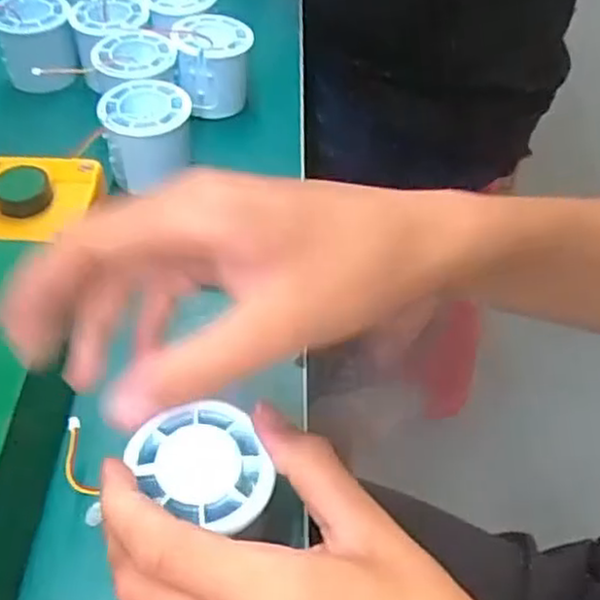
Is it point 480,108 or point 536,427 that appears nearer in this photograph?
point 536,427

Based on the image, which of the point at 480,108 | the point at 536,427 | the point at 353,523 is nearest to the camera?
the point at 353,523

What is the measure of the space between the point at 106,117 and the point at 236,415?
22.0cm

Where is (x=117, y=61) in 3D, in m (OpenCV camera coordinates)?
(-0.119, -0.155, 0.446)

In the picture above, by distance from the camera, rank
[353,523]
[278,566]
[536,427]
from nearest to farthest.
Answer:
[278,566] → [353,523] → [536,427]

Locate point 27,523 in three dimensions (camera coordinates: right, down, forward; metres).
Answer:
(-0.115, 0.094, 0.299)

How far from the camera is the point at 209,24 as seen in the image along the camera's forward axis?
47.4 centimetres

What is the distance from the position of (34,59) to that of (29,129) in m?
0.164

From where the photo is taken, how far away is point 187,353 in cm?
23.0

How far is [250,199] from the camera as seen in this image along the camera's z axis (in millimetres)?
233

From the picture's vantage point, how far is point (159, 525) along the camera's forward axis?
23.5cm

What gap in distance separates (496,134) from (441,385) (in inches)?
14.14

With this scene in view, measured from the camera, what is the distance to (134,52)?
0.453 m

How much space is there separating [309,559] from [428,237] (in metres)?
0.116

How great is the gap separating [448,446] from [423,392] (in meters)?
0.047

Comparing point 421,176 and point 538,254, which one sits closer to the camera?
point 538,254

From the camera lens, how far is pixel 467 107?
0.750 metres

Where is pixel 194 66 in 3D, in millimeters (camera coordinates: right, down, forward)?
(-71, -156, 460)

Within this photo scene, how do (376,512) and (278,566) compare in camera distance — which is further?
(376,512)

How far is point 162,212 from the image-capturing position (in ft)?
0.756

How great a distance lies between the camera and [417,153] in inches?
30.19

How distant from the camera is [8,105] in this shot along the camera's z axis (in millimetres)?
620

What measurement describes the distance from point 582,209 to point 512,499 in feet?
1.003
